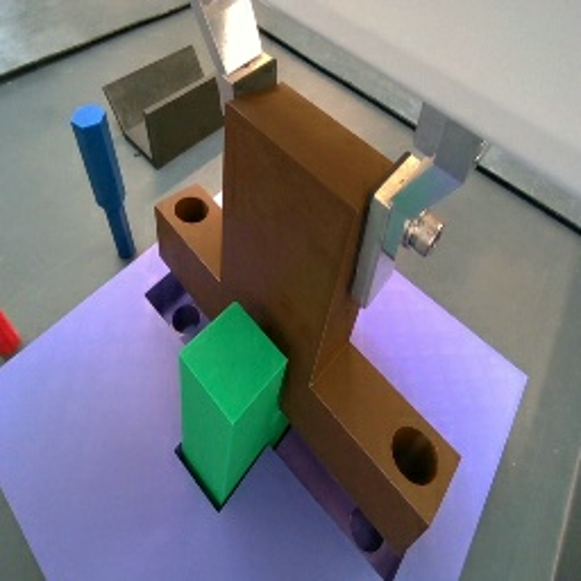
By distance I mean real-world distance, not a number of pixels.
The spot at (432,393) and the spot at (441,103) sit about 17 cm from each other.
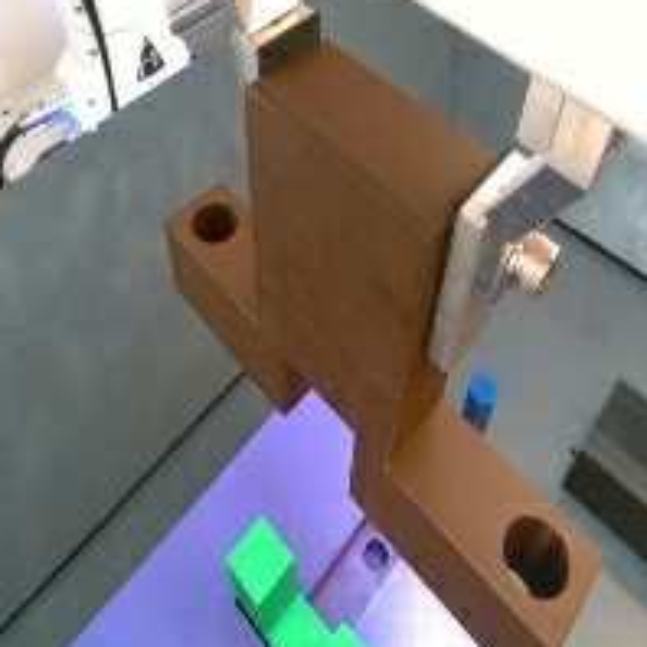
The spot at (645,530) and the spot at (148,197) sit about 46 cm from each other.
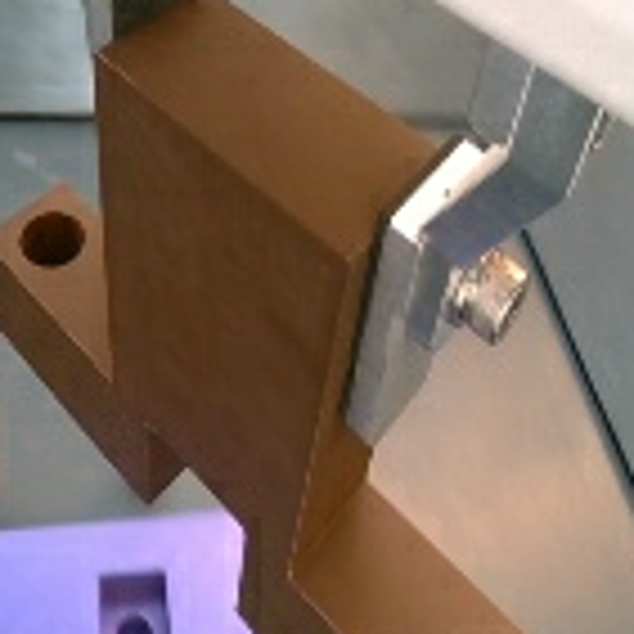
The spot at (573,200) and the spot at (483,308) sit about 55 cm from each other.
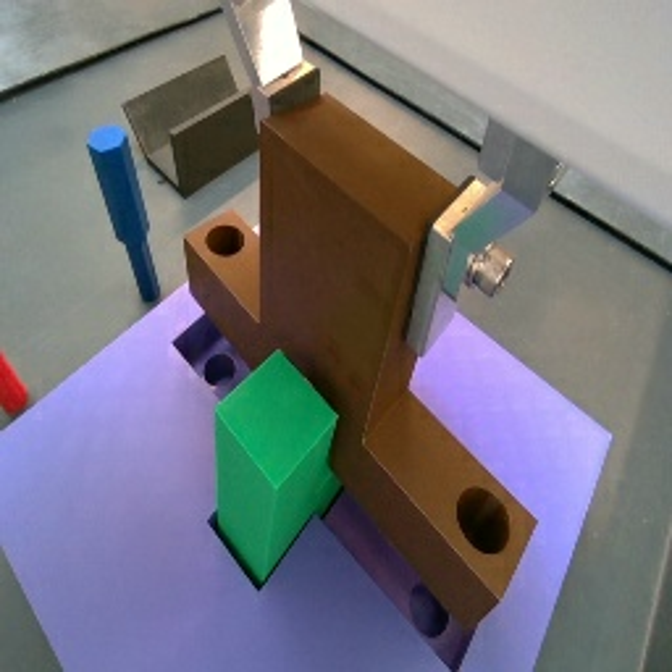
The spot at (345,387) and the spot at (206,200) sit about 28 cm from each other.
